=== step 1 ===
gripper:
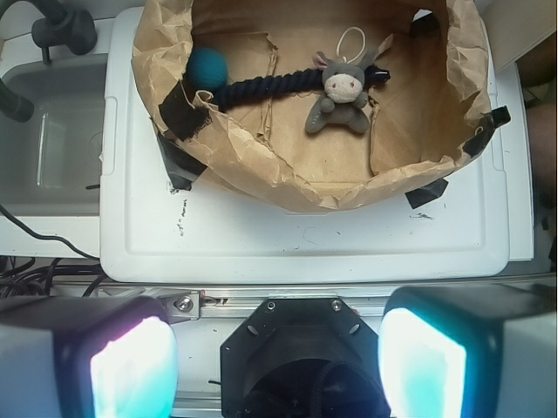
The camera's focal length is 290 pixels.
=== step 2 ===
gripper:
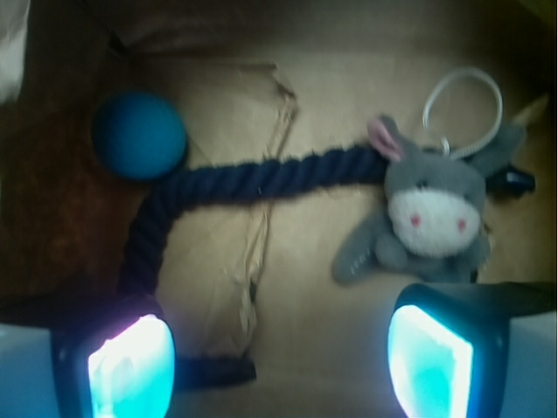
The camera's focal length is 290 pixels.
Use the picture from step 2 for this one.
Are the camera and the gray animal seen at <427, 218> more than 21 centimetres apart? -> No
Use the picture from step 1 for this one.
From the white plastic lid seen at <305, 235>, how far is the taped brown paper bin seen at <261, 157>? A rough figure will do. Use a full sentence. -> The estimated distance from the taped brown paper bin seen at <261, 157> to the white plastic lid seen at <305, 235> is 14 centimetres.
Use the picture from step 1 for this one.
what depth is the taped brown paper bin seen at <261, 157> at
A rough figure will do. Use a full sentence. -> The camera sees the taped brown paper bin seen at <261, 157> at a depth of 16 centimetres.
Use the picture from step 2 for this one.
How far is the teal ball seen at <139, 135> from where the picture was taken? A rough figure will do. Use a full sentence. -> From the lens, the teal ball seen at <139, 135> is about 12 centimetres away.
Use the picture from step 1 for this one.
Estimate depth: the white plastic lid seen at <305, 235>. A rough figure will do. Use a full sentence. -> The white plastic lid seen at <305, 235> appears at a camera distance of 28 centimetres.
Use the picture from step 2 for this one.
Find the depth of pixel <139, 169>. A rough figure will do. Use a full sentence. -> The z-distance from the camera to pixel <139, 169> is 12 centimetres.
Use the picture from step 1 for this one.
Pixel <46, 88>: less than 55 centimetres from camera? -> Yes
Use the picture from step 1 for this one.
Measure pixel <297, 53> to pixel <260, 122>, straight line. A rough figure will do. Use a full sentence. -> A straight line from pixel <297, 53> to pixel <260, 122> would be 8 centimetres long.
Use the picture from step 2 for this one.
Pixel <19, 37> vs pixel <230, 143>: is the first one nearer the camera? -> Yes
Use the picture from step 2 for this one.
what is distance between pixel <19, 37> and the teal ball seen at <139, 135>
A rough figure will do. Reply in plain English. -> Straight-line distance, pixel <19, 37> to the teal ball seen at <139, 135>: 6 centimetres.
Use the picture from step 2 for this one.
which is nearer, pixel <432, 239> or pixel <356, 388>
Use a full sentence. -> Between pixel <432, 239> and pixel <356, 388>, the lens is nearest to pixel <432, 239>.
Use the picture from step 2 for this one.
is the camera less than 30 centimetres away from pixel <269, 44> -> Yes
